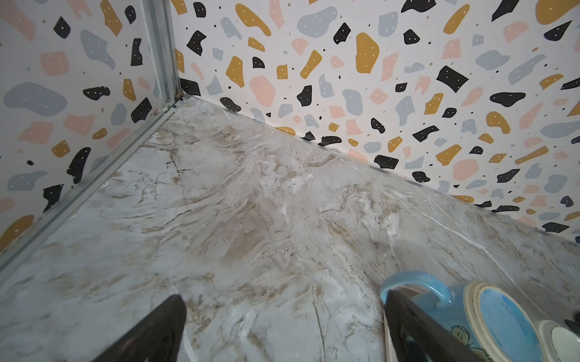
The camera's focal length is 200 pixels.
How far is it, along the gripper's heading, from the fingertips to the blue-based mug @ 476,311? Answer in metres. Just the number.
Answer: 0.062
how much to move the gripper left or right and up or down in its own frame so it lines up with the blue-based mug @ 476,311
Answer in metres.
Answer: right 0.183, then down 0.099
